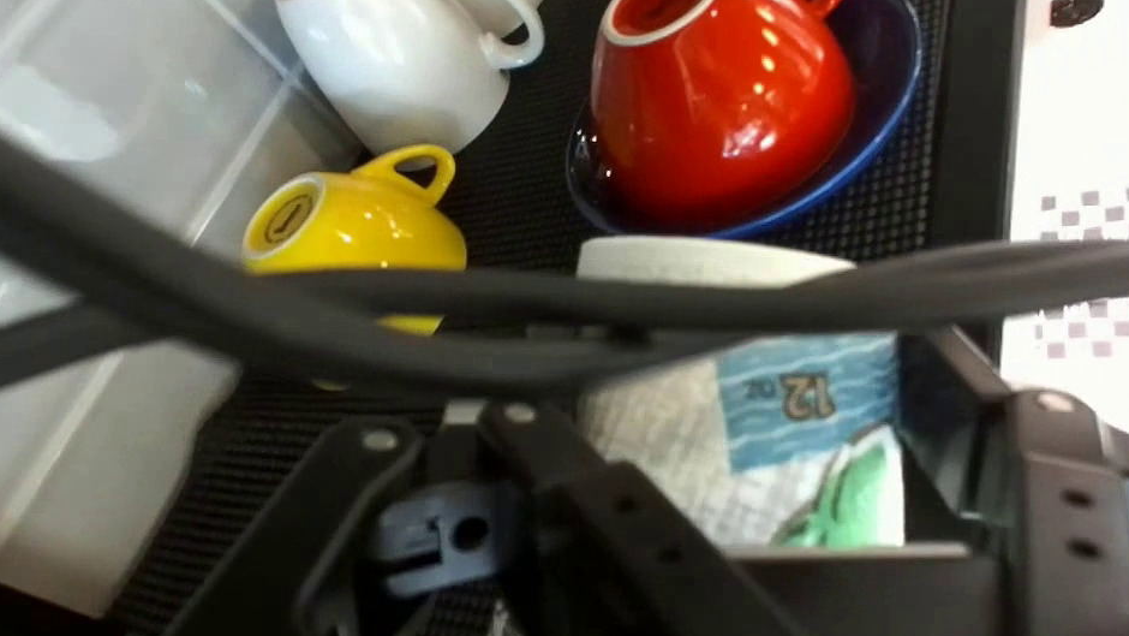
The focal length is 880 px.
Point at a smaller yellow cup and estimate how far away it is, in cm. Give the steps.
Position in the image: (342, 220)
Opposite edges: (256, 211), (434, 207)
Span in pixels = √((434 - 256)² + (211 - 207)²) = 178 px
Actual span ≈ 7.4 cm
Distance from the camera = focal length · actual span / span in pixels = 880 · 7.4 / 178 = 36.6 cm
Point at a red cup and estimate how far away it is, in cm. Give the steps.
Position in the image: (721, 84)
Opposite edges: (592, 92), (853, 85)
Span in pixels = √((853 - 592)² + (92 - 85)²) = 261 px
Actual span ≈ 8.8 cm
Distance from the camera = focal length · actual span / span in pixels = 880 · 8.8 / 261 = 29.7 cm
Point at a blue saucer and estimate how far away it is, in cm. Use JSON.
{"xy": [876, 24], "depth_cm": 31.0}
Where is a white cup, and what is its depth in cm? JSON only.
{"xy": [401, 58], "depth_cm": 41.6}
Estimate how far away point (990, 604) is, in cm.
8.9
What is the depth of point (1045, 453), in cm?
10.7
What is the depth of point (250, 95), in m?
0.44
